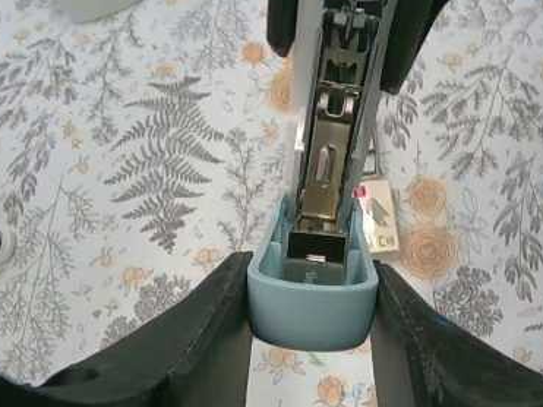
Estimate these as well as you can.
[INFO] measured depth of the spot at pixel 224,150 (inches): 18
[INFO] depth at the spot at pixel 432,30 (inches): 18
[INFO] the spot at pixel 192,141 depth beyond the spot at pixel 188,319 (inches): 15
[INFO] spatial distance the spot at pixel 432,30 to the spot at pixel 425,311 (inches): 16
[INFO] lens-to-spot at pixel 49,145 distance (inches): 20
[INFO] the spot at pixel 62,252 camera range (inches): 18
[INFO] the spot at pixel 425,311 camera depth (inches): 4
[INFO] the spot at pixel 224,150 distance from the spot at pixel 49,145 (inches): 6
